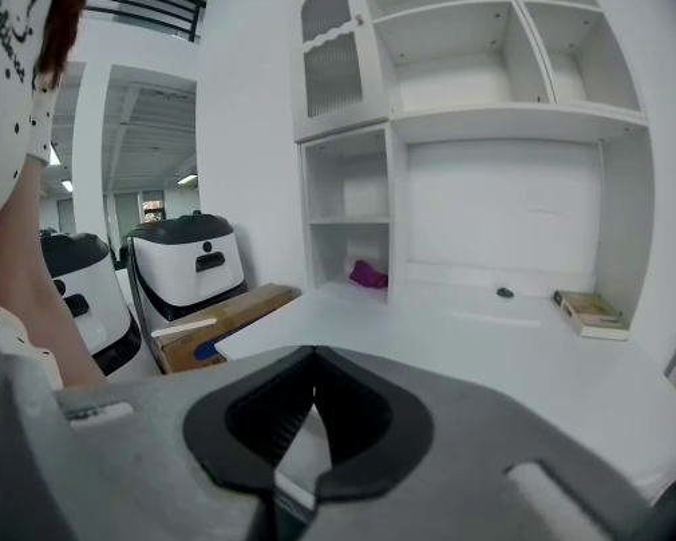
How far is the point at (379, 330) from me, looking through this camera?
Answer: 47.7 centimetres
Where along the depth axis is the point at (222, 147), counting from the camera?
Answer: 107.4 centimetres
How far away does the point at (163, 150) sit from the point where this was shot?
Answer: 238.4 centimetres
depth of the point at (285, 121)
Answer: 78.3 centimetres
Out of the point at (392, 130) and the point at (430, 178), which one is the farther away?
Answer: The point at (430, 178)
